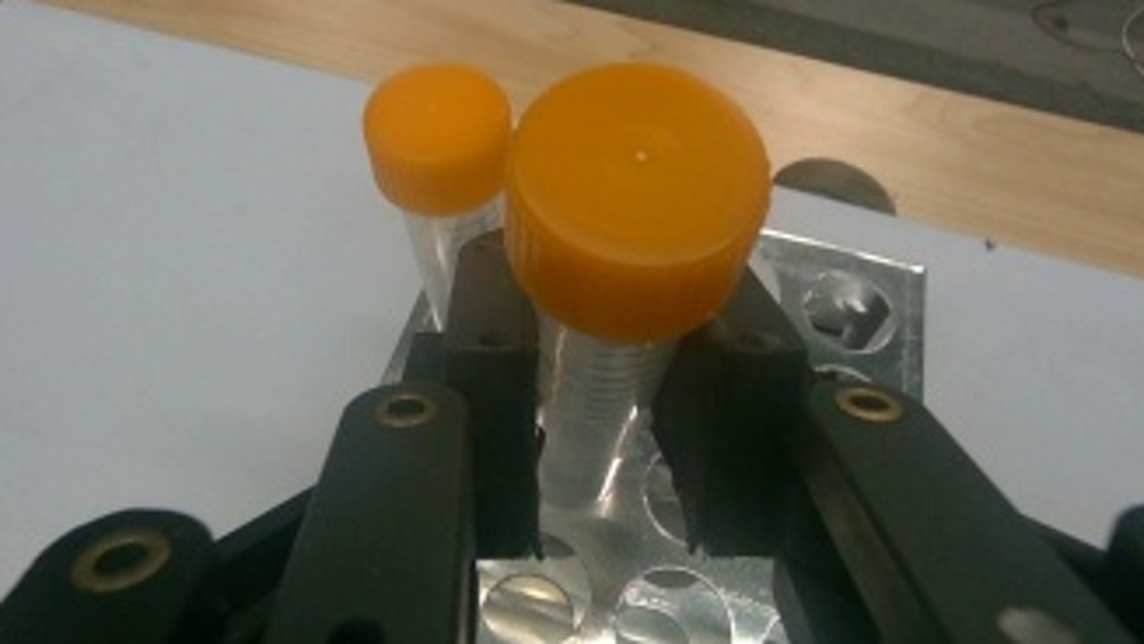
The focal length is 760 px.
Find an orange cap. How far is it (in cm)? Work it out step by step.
Pixel: (439, 117)
Opposite edges: (437, 64), (437, 215)
Apparent span = 215 - 64 = 151 px
True span ≈ 2.2 cm
Distance from the camera = focal length * true span / apparent span = 760 * 2.2 / 151 = 11.1 cm
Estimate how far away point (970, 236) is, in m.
0.265
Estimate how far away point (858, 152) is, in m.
0.313
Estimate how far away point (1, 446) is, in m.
0.211
